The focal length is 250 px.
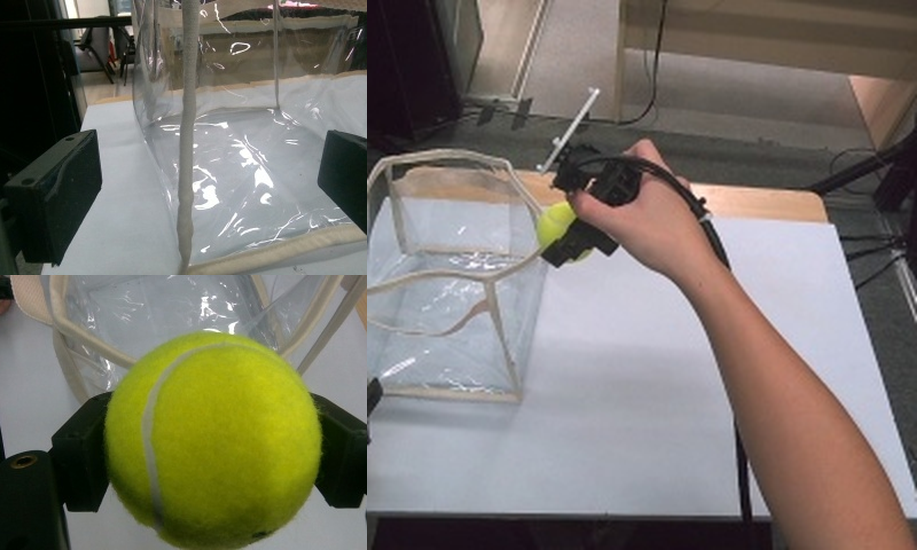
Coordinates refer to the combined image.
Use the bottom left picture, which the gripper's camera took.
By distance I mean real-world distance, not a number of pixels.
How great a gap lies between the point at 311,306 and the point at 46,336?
0.34 metres

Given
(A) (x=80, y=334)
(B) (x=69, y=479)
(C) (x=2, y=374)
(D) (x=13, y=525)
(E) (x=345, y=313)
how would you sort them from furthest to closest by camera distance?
(C) (x=2, y=374)
(E) (x=345, y=313)
(A) (x=80, y=334)
(B) (x=69, y=479)
(D) (x=13, y=525)

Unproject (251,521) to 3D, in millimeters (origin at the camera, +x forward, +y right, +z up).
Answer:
(63, 17, -28)

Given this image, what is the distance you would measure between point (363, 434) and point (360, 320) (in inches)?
13.22

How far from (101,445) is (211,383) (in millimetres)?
42

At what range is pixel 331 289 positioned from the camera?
4.84 inches

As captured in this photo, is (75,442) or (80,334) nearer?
(75,442)

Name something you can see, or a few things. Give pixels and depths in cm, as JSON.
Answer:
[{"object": "tennis ball", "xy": [210, 434], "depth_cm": 6.1}]

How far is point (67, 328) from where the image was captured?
134mm

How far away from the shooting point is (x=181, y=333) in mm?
334

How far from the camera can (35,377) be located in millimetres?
340

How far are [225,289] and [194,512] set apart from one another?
34.4cm

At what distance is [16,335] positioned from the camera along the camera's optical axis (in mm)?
354

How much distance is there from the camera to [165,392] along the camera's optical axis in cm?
6.5

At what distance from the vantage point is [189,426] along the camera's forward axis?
6.2cm

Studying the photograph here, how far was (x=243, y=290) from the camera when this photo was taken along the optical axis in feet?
1.10

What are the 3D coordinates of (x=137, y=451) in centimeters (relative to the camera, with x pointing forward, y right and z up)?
(6.5, -1.2, -1.0)

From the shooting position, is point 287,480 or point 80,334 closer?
point 287,480
